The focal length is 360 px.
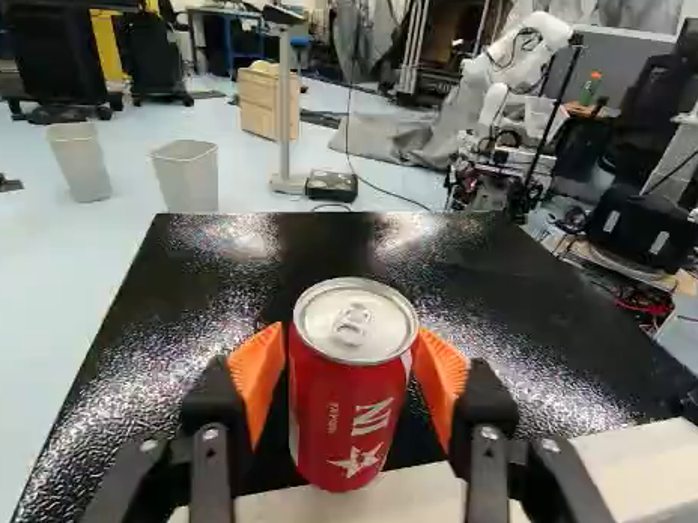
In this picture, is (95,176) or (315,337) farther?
(95,176)

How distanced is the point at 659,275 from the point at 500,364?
4.531 feet

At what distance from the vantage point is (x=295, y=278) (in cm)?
36.3

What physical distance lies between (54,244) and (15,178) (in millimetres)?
1040

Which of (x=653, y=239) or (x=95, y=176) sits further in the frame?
(x=95, y=176)

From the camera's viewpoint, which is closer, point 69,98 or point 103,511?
point 103,511

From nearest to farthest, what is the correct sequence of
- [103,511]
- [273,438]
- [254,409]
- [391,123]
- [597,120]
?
[103,511] → [254,409] → [273,438] → [597,120] → [391,123]

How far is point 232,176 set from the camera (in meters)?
2.726

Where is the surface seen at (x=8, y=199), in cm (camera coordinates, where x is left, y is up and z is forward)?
(198.5, 36.3, 209.4)

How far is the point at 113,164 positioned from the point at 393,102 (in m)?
4.196

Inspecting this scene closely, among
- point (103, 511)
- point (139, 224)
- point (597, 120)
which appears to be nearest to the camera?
point (103, 511)

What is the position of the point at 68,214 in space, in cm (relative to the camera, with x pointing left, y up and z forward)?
(156.0, 26.2, 201.0)

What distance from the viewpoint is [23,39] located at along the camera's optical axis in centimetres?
311.9

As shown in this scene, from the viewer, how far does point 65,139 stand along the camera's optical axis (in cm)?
196.3

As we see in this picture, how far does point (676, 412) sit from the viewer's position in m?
0.252

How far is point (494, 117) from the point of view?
2.192 meters

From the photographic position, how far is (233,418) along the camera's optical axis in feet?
0.413

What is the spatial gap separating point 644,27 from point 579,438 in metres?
4.647

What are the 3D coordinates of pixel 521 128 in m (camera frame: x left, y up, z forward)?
(-1.046, 0.807, 2.204)

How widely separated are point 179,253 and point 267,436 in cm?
24.2

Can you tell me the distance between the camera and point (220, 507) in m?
0.096

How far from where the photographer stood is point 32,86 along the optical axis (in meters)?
3.355

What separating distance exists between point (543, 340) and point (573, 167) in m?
2.960
